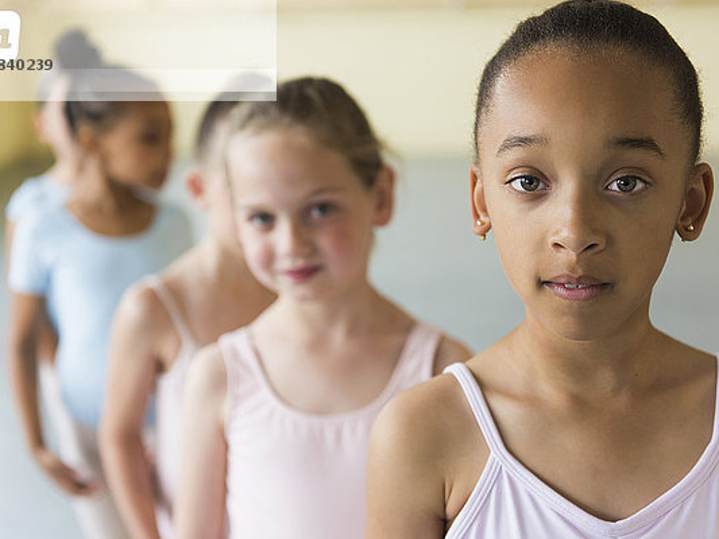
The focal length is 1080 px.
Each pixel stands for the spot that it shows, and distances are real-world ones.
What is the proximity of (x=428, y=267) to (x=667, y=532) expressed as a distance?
2638 millimetres

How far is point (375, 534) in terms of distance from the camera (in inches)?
31.2

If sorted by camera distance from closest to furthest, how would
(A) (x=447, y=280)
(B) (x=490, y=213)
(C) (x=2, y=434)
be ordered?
(B) (x=490, y=213), (C) (x=2, y=434), (A) (x=447, y=280)

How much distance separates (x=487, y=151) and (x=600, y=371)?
181 mm

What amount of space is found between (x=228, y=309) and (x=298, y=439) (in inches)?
13.0

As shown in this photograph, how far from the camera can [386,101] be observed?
183 inches

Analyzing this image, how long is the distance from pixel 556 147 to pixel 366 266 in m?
0.46

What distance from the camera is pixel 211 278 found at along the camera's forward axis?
135cm

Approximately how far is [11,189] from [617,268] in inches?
163

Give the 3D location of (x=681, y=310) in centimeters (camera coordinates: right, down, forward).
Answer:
(87, 11, 291)

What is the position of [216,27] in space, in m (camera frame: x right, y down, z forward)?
(-0.33, -0.55, 2.45)

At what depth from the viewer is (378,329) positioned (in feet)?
3.65

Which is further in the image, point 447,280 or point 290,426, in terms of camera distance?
point 447,280

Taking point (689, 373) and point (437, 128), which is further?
point (437, 128)

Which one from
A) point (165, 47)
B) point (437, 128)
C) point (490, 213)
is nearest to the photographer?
point (490, 213)

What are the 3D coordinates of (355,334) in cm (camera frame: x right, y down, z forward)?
(0, 7, 110)

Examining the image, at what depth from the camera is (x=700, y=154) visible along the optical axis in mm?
765

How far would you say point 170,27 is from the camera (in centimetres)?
379

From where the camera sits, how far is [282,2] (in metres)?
4.53

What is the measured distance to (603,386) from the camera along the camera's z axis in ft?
2.57

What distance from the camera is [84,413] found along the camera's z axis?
162cm

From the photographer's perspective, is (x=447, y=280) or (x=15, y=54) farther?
(x=447, y=280)

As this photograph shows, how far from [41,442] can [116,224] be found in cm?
37
